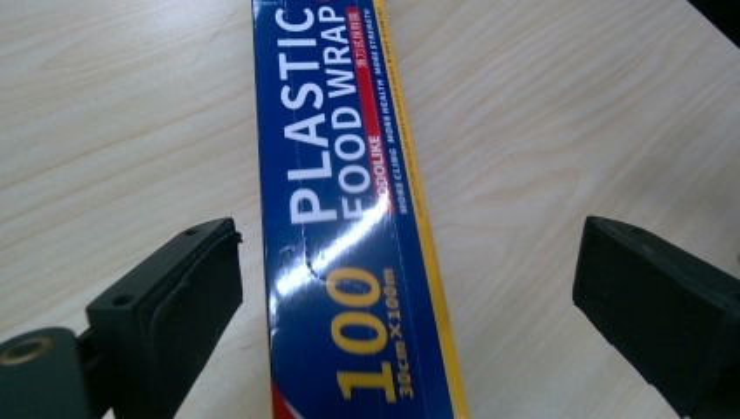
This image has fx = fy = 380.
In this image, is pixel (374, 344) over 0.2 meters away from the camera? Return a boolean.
False
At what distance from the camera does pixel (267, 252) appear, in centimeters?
Around 10.8 centimeters.
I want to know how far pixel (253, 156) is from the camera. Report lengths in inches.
Around 6.8 inches.
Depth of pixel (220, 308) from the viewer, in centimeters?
Around 8.4 centimeters.
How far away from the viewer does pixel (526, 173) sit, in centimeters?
Around 19.9 centimeters.
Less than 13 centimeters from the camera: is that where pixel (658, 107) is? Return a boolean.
False
